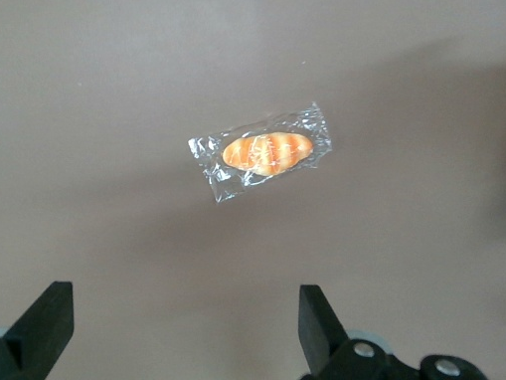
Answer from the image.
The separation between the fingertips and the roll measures 42.9cm.
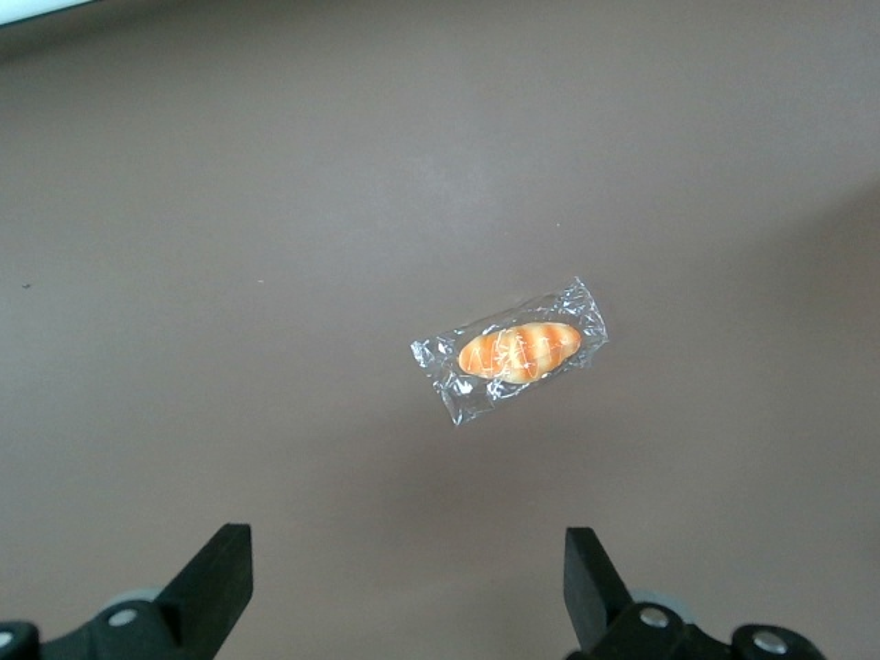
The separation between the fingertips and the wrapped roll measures 43.1cm.
